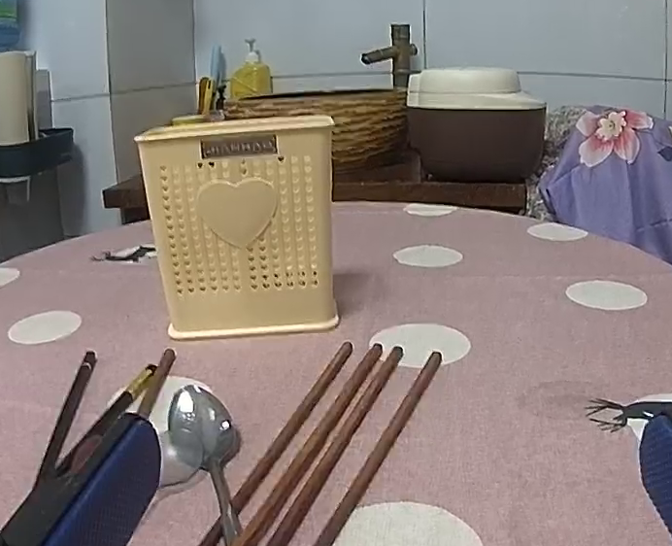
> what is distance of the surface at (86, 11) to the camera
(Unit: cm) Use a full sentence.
The surface at (86, 11) has a depth from the camera of 105.6 cm.
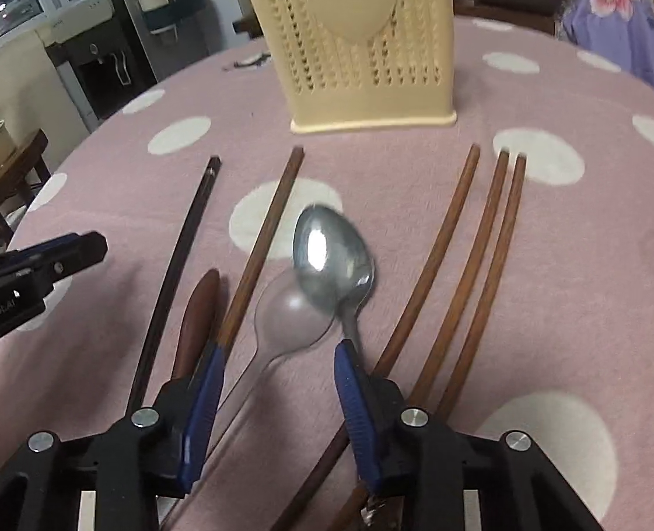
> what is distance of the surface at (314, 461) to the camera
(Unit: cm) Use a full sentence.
The surface at (314, 461) has a depth from the camera of 11.9 cm.
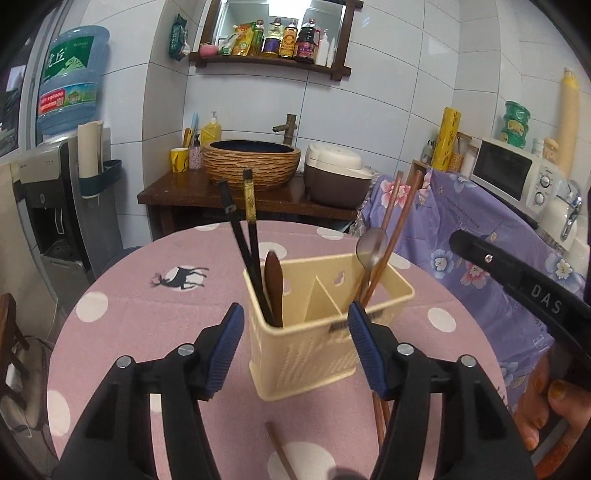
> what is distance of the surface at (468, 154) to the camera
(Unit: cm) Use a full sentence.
The surface at (468, 154) has a depth from the camera of 81.4 cm.
